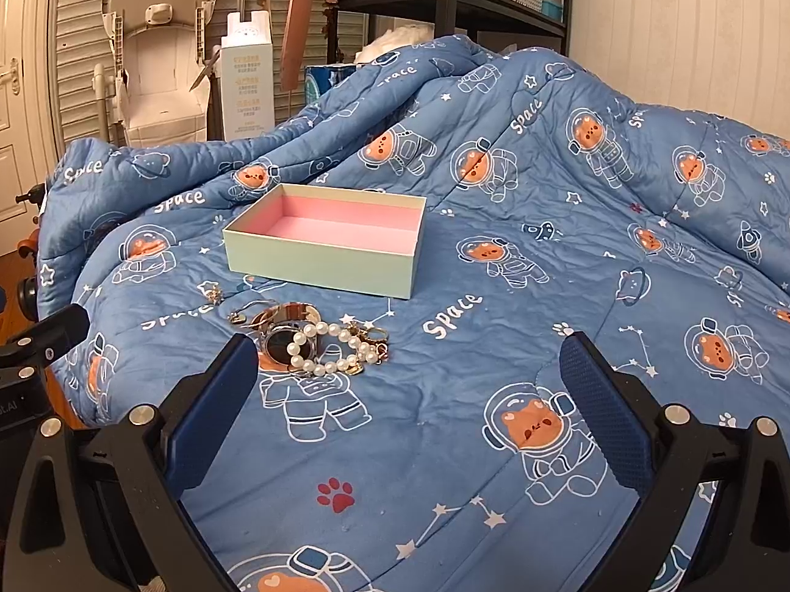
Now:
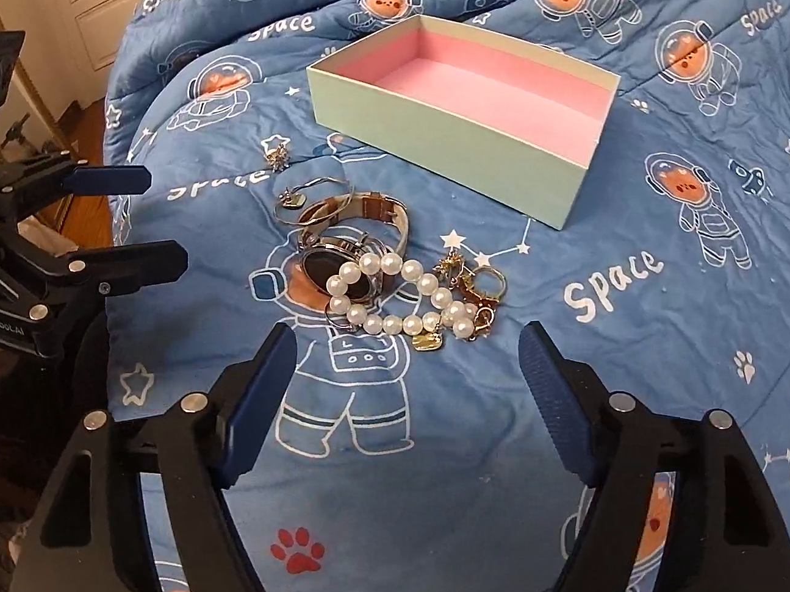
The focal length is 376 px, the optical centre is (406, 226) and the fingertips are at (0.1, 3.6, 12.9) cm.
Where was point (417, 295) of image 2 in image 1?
[338, 349]
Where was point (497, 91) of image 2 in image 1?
[345, 229]
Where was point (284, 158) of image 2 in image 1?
[220, 294]
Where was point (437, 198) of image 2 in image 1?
[329, 300]
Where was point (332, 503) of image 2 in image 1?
[343, 459]
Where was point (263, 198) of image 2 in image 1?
[215, 321]
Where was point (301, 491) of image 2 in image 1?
[321, 460]
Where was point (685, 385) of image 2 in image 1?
[523, 350]
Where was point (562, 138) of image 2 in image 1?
[395, 245]
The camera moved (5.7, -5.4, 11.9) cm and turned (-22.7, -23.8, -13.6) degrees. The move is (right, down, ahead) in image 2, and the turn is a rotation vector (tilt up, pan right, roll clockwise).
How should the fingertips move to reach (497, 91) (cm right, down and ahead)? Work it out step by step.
Match in image 1: (345, 229)
Lens distortion: too large to triangulate
Depth ~ 31.4 cm
Right of the camera ~ 8.2 cm
Down from the camera ~ -12.1 cm
Offset = (right, down, depth) - fingertips = (8.2, -12.1, 31.4) - (0.1, 3.6, 12.9) = (8.1, -15.7, 18.5) cm
Between the fingers? no
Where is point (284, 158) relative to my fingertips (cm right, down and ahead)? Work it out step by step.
Match in image 1: (220, 294)
Lens distortion: too large to triangulate
Depth ~ 25.1 cm
Right of the camera ~ -8.5 cm
Down from the camera ~ -4.8 cm
Offset = (right, down, depth) - fingertips = (-8.5, -4.8, 25.1) - (0.1, 3.6, 12.9) = (-8.6, -8.4, 12.2) cm
Between the fingers? no
